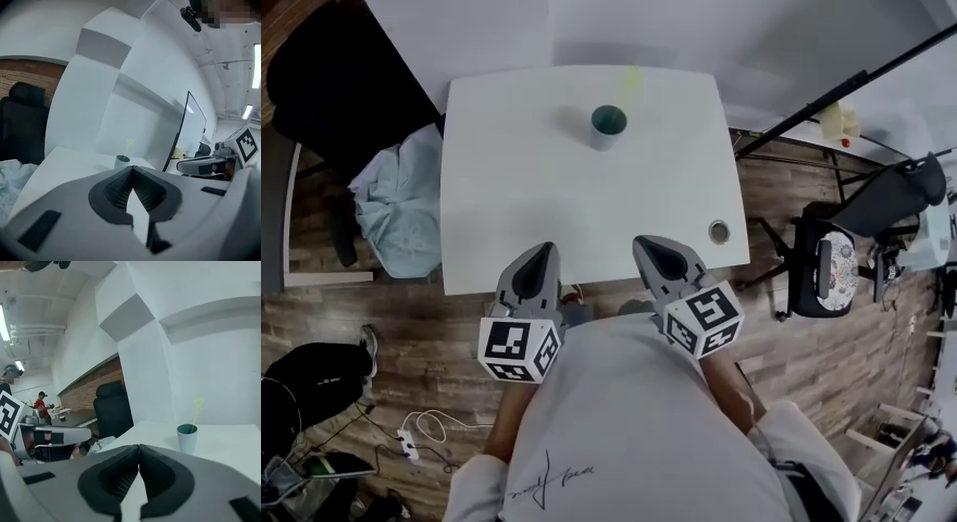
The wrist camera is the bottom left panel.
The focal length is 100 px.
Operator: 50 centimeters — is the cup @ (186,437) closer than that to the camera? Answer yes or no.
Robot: yes
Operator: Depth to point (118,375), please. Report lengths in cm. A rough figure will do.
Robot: Around 117 centimeters.
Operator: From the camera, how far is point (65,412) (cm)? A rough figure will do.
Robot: I'd estimate 312 centimeters.
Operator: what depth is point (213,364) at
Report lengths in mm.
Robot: I'd say 505 millimeters.
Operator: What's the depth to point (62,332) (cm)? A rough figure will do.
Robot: The depth is 197 centimeters.
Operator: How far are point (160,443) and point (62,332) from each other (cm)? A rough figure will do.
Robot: It's about 301 centimeters.
